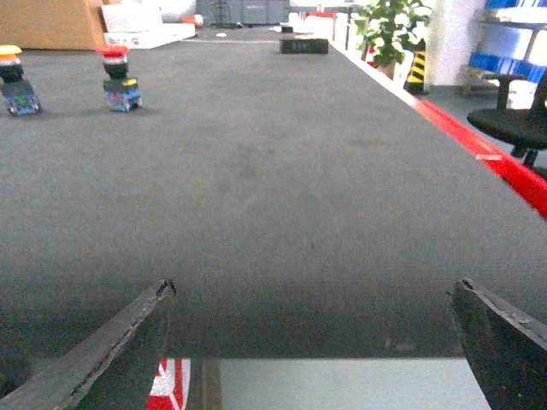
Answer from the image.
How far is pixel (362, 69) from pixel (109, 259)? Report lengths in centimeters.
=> 77.0 cm
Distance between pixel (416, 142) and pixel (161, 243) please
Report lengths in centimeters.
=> 29.7 cm
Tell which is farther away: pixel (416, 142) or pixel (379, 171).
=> pixel (416, 142)
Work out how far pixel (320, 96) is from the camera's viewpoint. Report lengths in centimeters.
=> 56.9 cm
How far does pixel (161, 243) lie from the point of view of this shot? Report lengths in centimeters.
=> 22.4 cm
